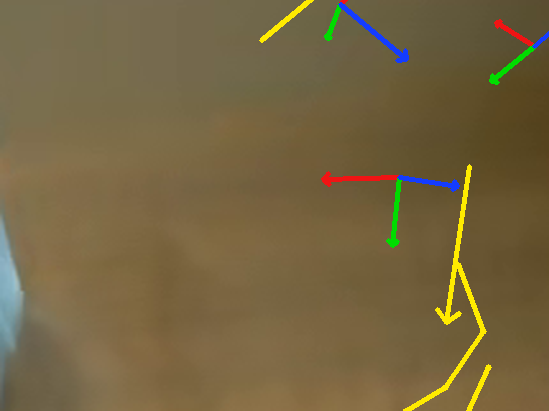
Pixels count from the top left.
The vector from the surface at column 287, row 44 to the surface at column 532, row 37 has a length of 19 cm.
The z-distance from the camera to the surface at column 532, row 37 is 68 cm.
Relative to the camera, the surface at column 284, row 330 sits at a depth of 49 cm.
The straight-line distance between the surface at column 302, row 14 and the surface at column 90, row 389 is 33 cm.
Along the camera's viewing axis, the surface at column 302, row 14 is 65 cm out.
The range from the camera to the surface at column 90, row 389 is 47 cm.
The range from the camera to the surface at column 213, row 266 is 55 cm.
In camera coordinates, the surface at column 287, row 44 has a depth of 66 cm.
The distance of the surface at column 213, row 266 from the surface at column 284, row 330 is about 8 cm.
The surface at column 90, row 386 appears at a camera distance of 47 cm.
